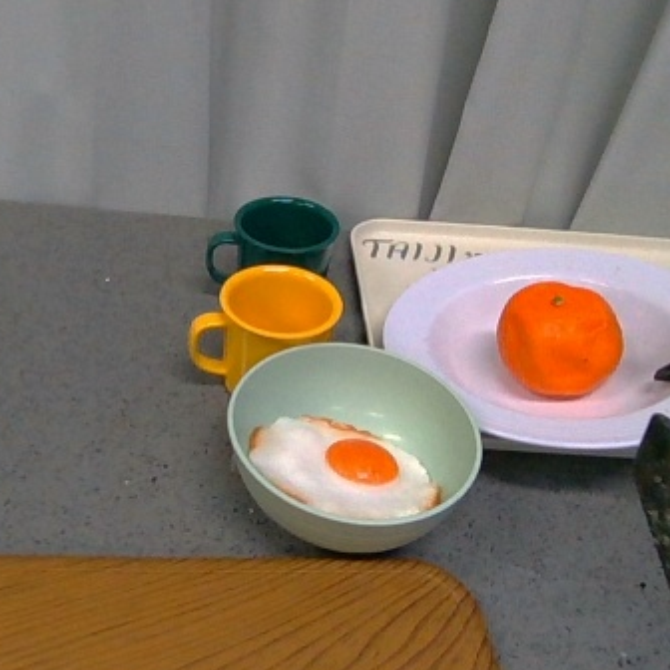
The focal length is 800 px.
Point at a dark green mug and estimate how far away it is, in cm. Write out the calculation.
Pixel: (280, 230)
Opposite edges: (208, 242), (337, 232)
Apparent size = sqrt((337 - 208)^2 + (242 - 232)^2) = 129 px
Physical size: about 9.5 cm
Distance from the camera = focal length * physical size / apparent size = 800 * 9.5 / 129 = 58.9 cm
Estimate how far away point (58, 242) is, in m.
0.675
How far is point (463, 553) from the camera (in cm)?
42.5
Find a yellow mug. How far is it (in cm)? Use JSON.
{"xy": [276, 306], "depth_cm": 52.3}
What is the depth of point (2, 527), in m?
0.421
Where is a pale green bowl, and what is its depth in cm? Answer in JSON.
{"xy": [359, 385], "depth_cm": 47.3}
